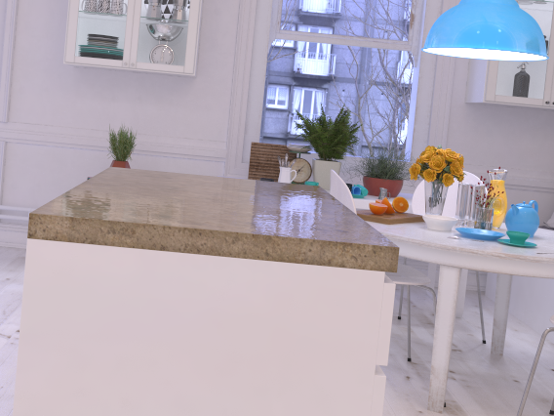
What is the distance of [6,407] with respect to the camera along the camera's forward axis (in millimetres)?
2868

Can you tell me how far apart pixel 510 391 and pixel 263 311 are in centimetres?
246

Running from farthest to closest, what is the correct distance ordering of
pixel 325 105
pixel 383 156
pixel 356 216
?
pixel 325 105 > pixel 383 156 > pixel 356 216

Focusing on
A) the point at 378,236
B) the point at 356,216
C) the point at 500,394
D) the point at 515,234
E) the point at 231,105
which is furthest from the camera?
the point at 231,105

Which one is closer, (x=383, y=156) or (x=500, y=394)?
(x=500, y=394)

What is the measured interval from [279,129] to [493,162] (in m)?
3.54

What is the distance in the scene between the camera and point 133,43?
5.25m

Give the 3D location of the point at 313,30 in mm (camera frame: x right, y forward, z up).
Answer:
(250, 5860, 1206)

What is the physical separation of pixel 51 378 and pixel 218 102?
4.31 metres

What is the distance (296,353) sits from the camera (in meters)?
1.56

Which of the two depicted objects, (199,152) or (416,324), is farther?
(199,152)

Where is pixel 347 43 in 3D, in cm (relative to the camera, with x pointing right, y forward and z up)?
(48, 587, 112)

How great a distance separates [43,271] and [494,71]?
4399 millimetres

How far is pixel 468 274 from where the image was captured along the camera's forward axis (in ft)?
19.6

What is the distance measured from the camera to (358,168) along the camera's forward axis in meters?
5.32

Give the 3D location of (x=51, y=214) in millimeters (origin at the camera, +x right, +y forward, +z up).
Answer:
(-399, 1508, -12)

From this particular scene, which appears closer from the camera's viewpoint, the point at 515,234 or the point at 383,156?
the point at 515,234

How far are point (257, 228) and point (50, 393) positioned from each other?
47 centimetres

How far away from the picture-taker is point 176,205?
1825mm

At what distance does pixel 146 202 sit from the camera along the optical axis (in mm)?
1824

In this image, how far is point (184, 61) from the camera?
5.29 metres

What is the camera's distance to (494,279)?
562 cm

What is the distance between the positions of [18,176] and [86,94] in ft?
2.36
